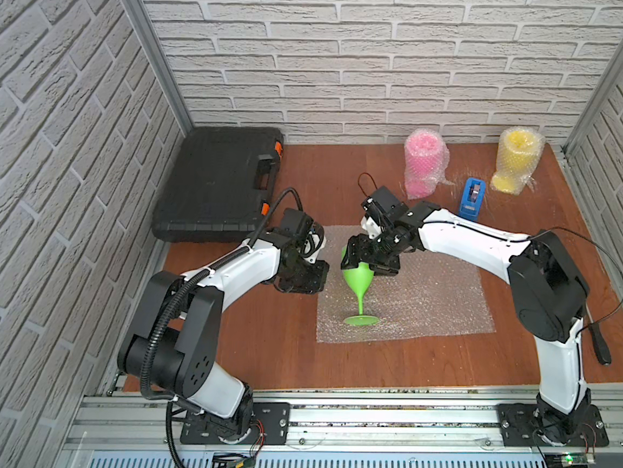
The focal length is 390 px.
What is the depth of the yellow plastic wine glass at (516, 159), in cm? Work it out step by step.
Edge pixels: (496, 155), (535, 163)
Physical size ≈ 9.7 cm
Size in the image = sqrt((535 - 496)^2 + (163 - 155)^2) = 40 px
Distance from the camera = focal length * physical size / size in the image = 390 * 9.7 / 40 = 94.6 cm
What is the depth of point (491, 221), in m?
1.060
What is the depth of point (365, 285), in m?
0.854
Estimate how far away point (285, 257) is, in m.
0.675
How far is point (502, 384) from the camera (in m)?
0.814
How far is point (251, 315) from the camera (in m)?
0.893
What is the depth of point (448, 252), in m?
0.634
